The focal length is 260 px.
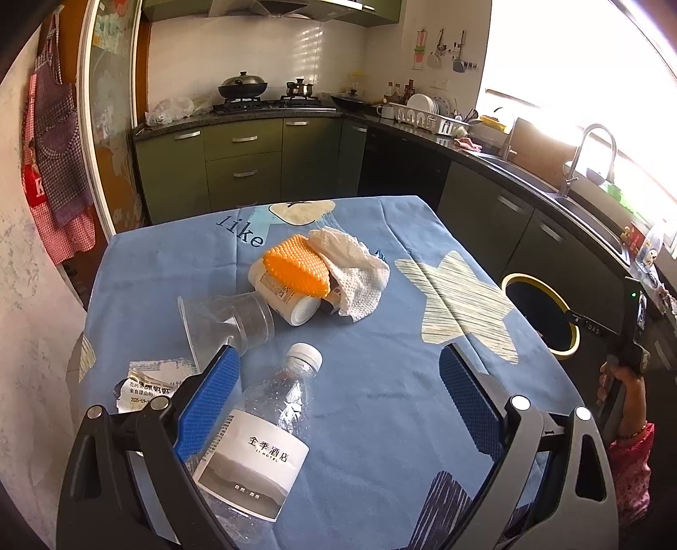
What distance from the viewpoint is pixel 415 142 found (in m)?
1.019

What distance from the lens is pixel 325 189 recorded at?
1.724 metres

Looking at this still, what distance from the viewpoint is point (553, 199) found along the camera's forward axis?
62.8cm

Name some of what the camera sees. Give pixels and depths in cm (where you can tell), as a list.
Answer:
- blue tablecloth [381,402]: 22.3 cm
- torn wrapper [144,385]: 17.4 cm
- clear water bottle [271,419]
- clear plastic cup [237,317]
- white bottle [284,292]: 25.9 cm
- crumpled white paper towel [356,271]: 30.4 cm

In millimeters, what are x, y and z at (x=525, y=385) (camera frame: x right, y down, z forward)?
(232, 130, 236)

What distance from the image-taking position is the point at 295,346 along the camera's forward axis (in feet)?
0.737

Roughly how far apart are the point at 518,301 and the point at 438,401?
17.40 inches

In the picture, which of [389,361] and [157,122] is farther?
[157,122]

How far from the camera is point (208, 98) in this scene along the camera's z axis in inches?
51.01

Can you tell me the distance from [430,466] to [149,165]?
159.8 cm

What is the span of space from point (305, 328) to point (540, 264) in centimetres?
82.8

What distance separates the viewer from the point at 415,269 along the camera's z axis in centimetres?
37.6

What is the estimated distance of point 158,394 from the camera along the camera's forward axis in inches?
7.01

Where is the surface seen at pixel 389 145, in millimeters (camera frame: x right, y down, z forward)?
(270, -674, 1170)

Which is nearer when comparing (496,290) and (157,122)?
(496,290)

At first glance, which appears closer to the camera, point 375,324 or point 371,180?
point 375,324

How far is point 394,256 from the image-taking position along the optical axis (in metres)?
0.399

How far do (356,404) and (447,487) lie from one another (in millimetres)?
121
